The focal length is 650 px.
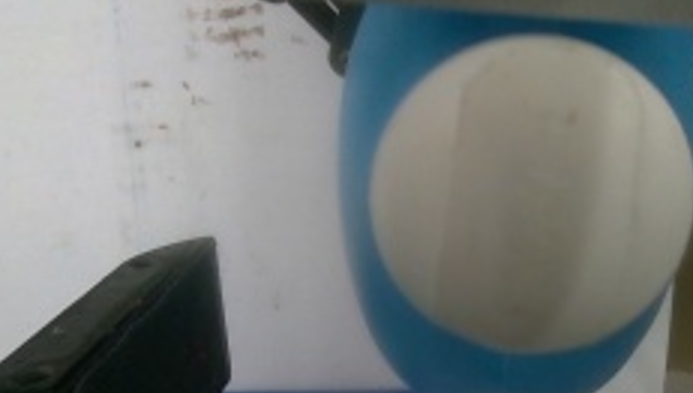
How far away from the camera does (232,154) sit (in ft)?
1.20

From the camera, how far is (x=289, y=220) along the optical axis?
1.199 ft

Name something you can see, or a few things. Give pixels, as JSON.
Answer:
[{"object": "cap", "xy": [535, 184]}]

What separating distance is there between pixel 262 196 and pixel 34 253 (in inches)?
5.31

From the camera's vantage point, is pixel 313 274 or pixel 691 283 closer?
pixel 313 274

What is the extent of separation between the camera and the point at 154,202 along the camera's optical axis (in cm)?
37.5

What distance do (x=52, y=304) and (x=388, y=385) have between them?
0.20 metres

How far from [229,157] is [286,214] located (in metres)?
0.04

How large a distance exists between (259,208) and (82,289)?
0.373ft

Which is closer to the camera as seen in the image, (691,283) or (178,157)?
(178,157)

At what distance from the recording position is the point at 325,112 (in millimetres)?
353

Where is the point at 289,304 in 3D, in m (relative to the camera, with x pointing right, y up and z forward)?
(-0.031, -0.061, 0.373)

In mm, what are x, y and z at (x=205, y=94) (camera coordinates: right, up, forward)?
(-73, 54, 361)

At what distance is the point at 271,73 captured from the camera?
35.4 cm

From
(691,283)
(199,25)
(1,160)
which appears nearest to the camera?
(199,25)

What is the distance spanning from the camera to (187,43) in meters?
0.36

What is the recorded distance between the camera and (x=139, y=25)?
36.1cm

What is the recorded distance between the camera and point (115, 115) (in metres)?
0.37
